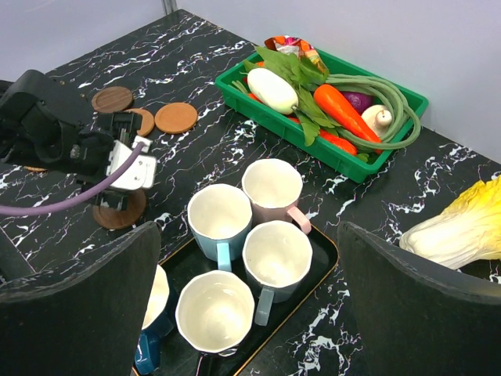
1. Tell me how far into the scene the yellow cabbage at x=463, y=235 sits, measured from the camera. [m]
~0.424 m
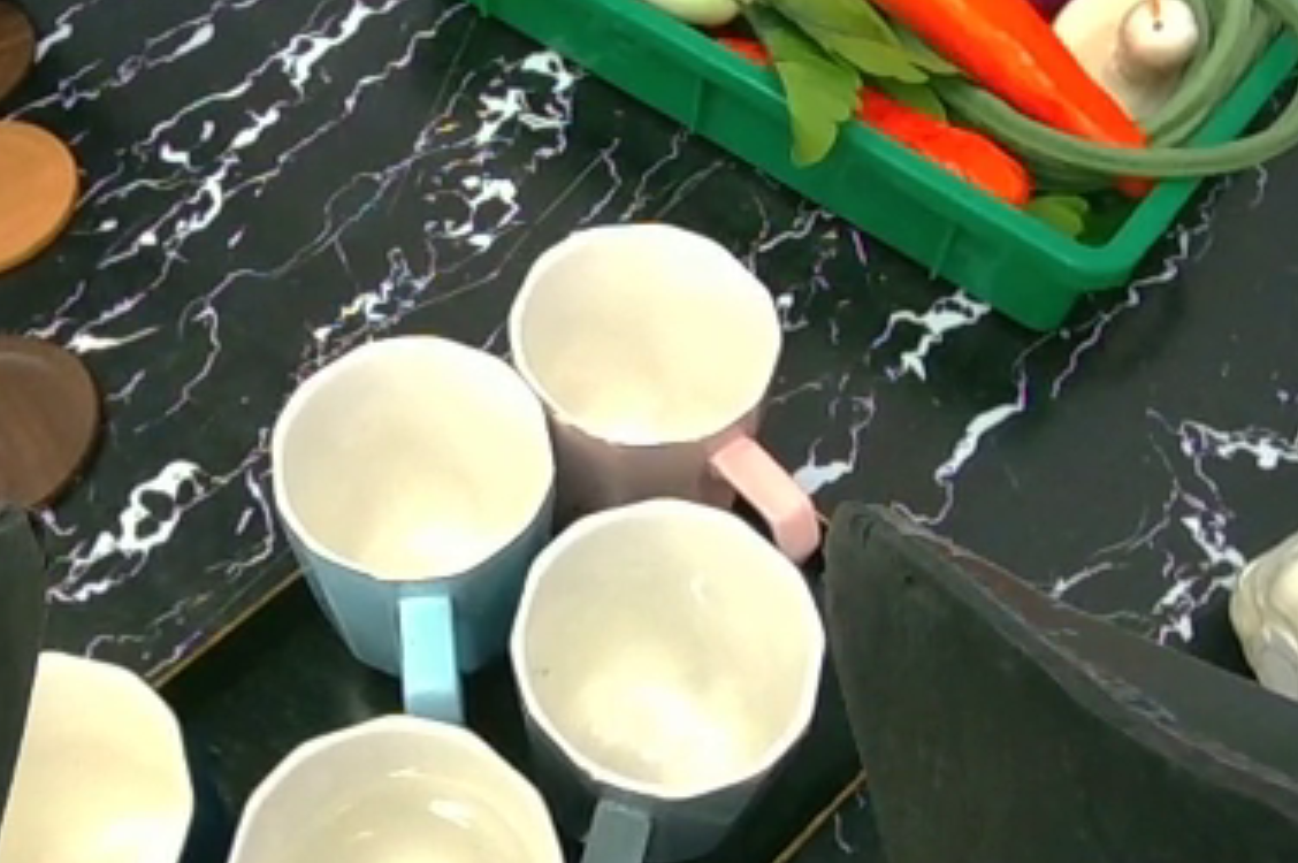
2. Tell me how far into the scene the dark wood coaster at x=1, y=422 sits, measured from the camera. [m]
~0.544 m
